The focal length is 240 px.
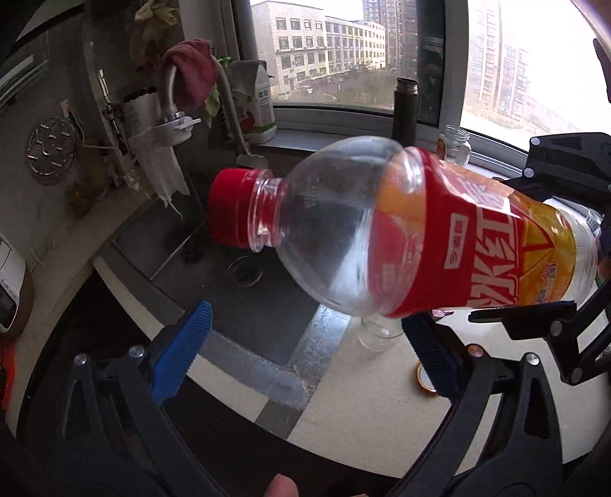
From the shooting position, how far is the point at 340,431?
0.223 m

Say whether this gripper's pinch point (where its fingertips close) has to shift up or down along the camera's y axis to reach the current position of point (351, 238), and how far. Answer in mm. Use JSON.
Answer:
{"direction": "up", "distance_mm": 36}

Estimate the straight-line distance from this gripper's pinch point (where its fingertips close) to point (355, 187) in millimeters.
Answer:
79

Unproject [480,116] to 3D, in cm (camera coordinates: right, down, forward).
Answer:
(45.7, -33.2, 42.4)

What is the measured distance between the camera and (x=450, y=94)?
0.395m

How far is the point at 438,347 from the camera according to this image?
7.0cm

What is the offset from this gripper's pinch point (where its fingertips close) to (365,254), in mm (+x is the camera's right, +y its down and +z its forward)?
(19, -31, -58)

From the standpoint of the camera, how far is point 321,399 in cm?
25.6

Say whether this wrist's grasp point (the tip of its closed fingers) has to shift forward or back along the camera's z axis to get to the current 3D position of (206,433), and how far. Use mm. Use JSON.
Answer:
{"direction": "forward", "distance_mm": 89}

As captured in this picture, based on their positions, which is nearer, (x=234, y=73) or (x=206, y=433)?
(x=206, y=433)

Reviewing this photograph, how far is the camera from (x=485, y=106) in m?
0.398

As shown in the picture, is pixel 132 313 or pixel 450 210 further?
pixel 132 313

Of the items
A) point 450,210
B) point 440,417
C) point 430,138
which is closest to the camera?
point 450,210

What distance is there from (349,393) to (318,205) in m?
0.282

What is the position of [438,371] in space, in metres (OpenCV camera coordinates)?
(0.048, 0.047, 0.067)

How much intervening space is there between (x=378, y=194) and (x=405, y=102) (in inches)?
18.22

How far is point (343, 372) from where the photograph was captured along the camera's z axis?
28.1cm

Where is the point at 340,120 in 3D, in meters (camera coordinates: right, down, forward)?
(0.087, -0.313, 0.544)

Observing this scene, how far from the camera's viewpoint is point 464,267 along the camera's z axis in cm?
6.5

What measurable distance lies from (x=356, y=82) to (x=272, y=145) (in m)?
0.275

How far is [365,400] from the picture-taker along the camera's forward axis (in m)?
0.250

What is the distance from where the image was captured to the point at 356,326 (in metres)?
0.326

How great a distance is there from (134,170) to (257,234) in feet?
2.986

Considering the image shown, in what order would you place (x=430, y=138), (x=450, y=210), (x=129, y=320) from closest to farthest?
(x=450, y=210) → (x=129, y=320) → (x=430, y=138)

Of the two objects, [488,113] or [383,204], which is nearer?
[383,204]

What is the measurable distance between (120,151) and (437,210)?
3.143 feet

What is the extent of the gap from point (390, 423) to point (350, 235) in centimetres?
29.1
